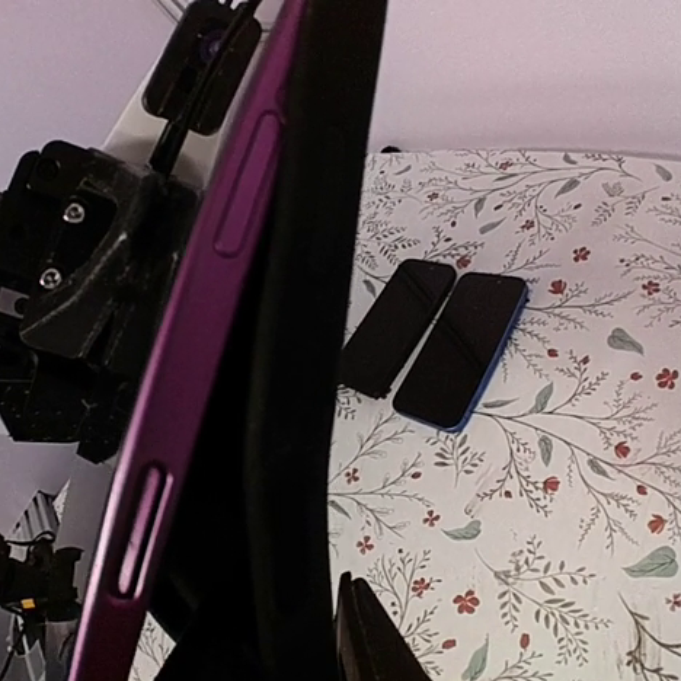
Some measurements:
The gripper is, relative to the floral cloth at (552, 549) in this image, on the left.
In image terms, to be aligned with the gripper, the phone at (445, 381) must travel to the left.
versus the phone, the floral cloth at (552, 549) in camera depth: closer
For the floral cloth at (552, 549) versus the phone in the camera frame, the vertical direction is down.
